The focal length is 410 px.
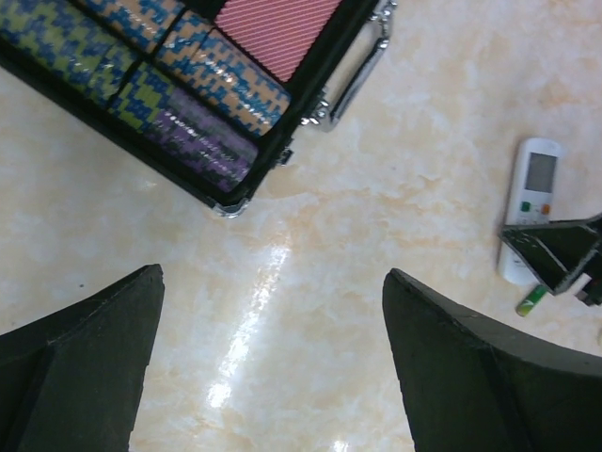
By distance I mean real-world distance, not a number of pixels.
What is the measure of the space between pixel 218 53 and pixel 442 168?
240mm

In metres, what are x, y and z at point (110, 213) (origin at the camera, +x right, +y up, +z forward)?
(-0.135, 0.009, 0.276)

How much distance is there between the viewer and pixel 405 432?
41.9 centimetres

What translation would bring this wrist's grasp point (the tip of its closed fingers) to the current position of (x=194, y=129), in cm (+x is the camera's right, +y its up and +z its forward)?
(-5.5, 7.9, 9.9)

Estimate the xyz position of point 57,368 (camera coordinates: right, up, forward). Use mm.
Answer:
(-47, -27, 74)

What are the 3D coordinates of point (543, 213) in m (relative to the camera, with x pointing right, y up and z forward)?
(0.246, 0.013, 0.433)

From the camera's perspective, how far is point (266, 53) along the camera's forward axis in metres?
0.284

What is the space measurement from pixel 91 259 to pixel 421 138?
0.968 ft

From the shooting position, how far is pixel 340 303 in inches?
14.42

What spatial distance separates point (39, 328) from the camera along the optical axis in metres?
0.084

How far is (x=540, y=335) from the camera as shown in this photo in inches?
19.05

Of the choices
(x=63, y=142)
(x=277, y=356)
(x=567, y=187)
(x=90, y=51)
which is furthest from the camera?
(x=567, y=187)

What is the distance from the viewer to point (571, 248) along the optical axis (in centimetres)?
36.0

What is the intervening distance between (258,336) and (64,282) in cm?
15.4

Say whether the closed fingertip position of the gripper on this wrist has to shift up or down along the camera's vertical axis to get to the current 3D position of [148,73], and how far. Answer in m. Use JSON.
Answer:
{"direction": "up", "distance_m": 0.110}

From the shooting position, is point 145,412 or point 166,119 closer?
point 166,119

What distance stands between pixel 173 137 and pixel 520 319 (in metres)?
0.420

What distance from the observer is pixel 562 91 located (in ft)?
1.463

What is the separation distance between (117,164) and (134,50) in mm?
78

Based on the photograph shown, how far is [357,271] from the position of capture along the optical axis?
36.9 cm

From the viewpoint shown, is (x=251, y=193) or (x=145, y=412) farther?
(x=145, y=412)

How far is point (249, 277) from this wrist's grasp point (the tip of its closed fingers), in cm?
18.1

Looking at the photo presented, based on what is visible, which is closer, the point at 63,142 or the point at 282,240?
the point at 63,142

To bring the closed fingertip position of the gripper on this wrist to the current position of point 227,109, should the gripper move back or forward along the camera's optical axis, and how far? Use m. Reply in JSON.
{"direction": "forward", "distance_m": 0.116}

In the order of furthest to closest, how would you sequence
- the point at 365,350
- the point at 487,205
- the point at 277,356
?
1. the point at 487,205
2. the point at 365,350
3. the point at 277,356

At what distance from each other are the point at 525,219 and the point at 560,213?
2.69 inches

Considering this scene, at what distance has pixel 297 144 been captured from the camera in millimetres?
329
